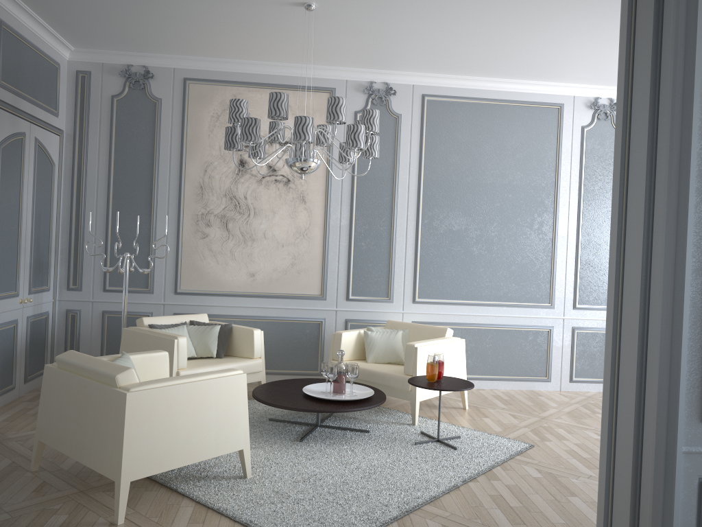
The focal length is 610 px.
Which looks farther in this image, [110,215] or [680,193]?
[110,215]

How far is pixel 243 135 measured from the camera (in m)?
3.52

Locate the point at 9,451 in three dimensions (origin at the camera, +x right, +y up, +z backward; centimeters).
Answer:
(-188, -109, -334)

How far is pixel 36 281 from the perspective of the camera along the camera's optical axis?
15.4 feet

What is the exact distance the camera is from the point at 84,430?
2770mm

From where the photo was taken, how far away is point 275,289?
5.25 m

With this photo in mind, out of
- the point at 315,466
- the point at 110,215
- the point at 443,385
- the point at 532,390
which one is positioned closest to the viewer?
the point at 315,466

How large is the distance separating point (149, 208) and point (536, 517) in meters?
3.83

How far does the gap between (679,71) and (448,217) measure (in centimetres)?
365

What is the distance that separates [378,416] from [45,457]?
2125 millimetres

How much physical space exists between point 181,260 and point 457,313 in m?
2.45

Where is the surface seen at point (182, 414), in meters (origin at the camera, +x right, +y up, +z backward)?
(-0.77, -0.74, -2.78)

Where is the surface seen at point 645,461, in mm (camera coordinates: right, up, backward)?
(868, -614, -1792)

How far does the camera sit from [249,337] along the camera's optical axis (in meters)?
4.59

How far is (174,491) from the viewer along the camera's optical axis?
2.90 meters

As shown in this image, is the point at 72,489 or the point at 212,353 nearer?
the point at 72,489

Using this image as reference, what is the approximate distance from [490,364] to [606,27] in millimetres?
2886

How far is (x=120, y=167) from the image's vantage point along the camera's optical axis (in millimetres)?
5125

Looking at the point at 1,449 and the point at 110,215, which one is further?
the point at 110,215

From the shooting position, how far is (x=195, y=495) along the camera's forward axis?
284 cm

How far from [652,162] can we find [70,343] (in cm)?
474

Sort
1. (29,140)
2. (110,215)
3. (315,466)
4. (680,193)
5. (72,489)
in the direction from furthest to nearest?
(110,215)
(29,140)
(315,466)
(72,489)
(680,193)

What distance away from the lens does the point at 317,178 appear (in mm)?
5273
